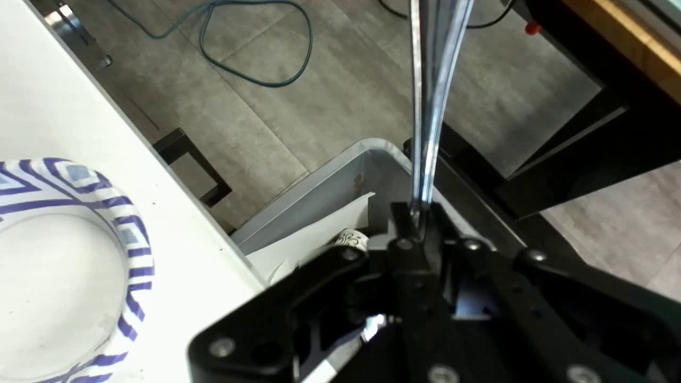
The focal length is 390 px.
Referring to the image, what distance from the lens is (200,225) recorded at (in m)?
0.260

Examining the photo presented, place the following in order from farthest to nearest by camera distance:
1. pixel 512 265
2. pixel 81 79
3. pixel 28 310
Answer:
pixel 81 79, pixel 28 310, pixel 512 265

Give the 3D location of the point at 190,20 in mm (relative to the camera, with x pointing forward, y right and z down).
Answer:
(1293, -505, -571)

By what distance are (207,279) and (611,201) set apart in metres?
1.363

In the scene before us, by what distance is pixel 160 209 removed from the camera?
0.261 metres

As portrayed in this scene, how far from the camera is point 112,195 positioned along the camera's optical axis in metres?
0.225

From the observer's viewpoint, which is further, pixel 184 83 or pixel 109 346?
pixel 184 83

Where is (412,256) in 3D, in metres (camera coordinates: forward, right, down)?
(0.120, 0.021, 0.020)

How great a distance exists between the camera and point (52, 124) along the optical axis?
0.270 m

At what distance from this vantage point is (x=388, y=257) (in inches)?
4.82

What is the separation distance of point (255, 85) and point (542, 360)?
1.273m

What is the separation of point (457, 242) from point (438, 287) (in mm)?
35

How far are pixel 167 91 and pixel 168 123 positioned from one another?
11.1 cm

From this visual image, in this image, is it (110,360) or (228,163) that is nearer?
(110,360)

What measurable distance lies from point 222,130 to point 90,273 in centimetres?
100.5

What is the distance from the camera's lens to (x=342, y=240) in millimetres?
777

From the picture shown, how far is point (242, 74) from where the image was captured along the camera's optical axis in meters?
1.253

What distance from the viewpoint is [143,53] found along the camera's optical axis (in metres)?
1.244

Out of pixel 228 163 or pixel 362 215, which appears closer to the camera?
pixel 362 215

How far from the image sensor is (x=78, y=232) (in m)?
0.252

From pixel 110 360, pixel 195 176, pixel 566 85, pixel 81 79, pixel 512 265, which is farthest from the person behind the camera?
pixel 566 85

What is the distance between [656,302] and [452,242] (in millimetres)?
55

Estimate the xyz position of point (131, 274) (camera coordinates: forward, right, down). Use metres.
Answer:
(0.216, -0.118, 0.045)
